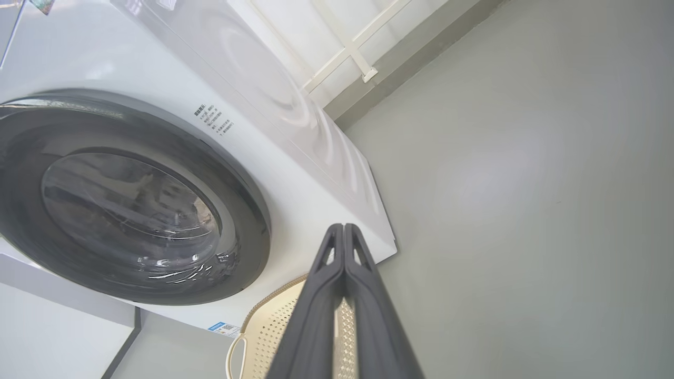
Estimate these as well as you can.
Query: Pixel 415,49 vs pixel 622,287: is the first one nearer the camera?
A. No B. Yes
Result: A.
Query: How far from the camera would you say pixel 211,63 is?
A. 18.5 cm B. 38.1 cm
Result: B.
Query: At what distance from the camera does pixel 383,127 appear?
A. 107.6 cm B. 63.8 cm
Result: A.
